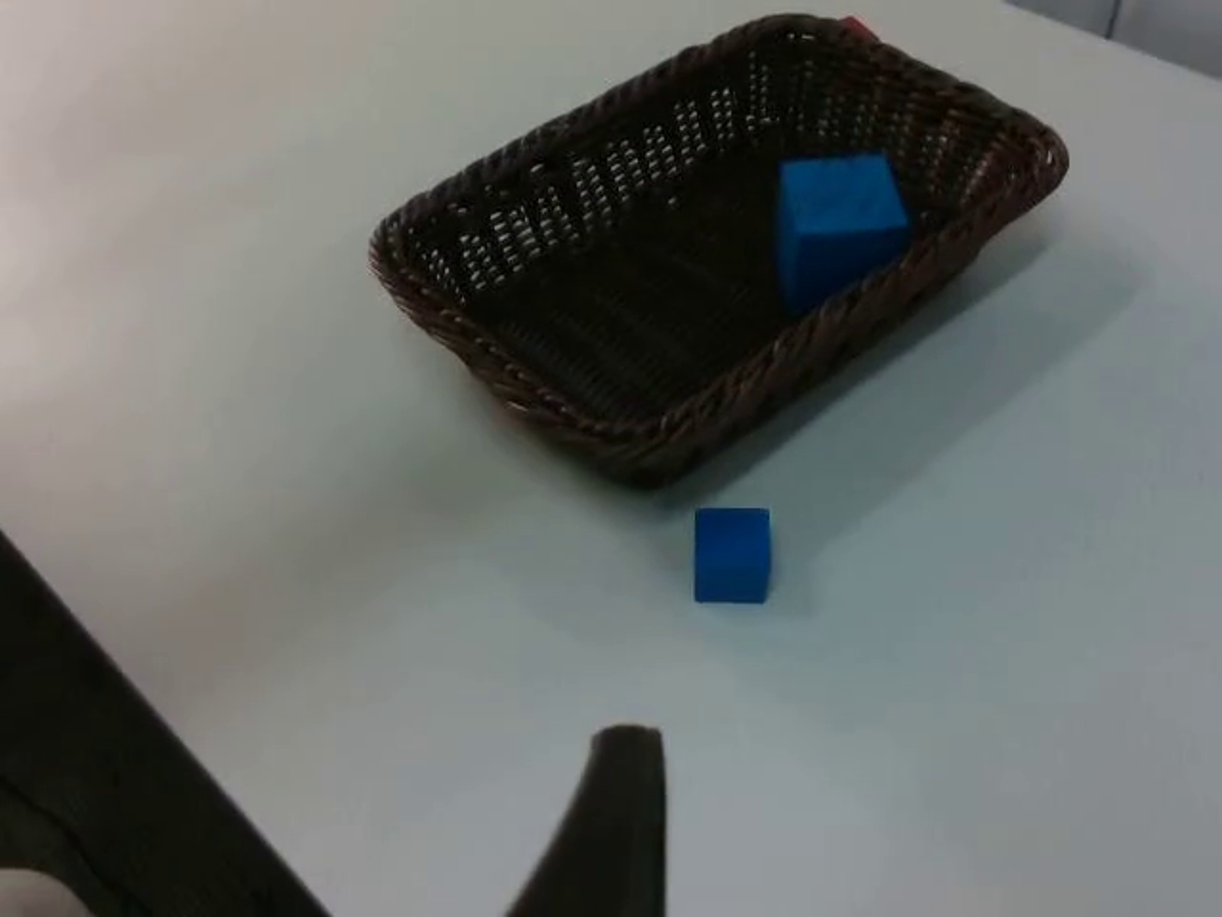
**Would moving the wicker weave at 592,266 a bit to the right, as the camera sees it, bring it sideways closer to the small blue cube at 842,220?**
Yes.

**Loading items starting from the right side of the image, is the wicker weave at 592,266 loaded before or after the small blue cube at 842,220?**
After.

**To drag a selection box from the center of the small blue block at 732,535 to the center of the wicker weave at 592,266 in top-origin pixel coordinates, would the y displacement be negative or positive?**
Negative.

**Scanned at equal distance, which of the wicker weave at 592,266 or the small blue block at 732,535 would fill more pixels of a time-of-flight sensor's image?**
The wicker weave.

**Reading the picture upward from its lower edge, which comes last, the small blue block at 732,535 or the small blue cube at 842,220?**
The small blue cube.

